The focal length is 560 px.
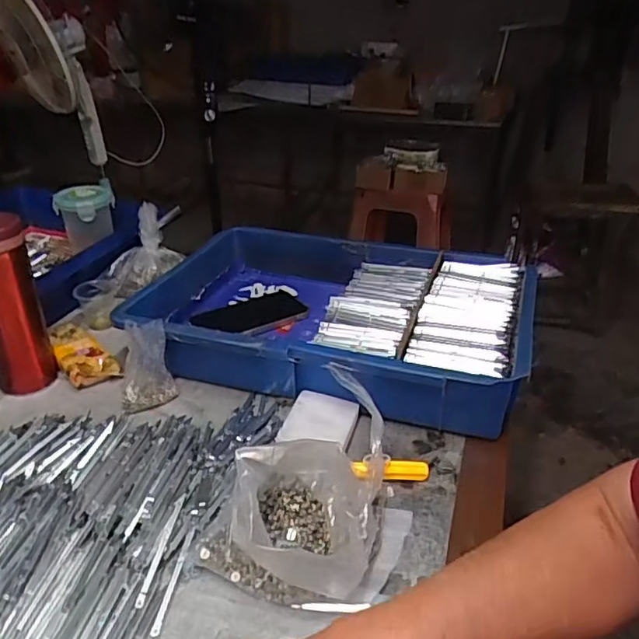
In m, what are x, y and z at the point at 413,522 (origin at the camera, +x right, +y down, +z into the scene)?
(0.075, 0.162, 0.448)

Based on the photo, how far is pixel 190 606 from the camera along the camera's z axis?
386mm

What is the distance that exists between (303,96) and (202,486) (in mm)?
1511

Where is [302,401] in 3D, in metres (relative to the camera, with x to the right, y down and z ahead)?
(-0.017, 0.079, 0.546)

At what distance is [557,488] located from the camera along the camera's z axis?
4.071 feet

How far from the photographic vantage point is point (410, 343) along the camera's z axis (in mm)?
556

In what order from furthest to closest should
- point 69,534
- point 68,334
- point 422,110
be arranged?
1. point 422,110
2. point 68,334
3. point 69,534

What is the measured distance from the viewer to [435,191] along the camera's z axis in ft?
5.38

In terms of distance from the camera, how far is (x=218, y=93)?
173.6cm

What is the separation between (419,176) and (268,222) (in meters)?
1.27

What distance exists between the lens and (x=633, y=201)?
1.36 meters

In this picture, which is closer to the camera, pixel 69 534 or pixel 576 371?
pixel 69 534

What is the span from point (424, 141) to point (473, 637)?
153.2 cm

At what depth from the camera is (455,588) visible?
1.018ft

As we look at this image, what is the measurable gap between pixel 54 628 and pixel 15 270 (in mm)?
334

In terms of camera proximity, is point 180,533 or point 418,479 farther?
point 418,479

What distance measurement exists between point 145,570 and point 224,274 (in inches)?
17.80

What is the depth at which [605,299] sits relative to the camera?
1829 mm

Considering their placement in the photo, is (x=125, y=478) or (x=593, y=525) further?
(x=125, y=478)

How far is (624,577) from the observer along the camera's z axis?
0.30 meters

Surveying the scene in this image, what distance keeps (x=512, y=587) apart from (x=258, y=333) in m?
0.44

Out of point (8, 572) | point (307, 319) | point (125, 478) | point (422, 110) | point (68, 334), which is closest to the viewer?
point (8, 572)

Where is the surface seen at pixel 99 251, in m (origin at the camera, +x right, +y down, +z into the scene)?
(-0.298, -0.092, 0.766)
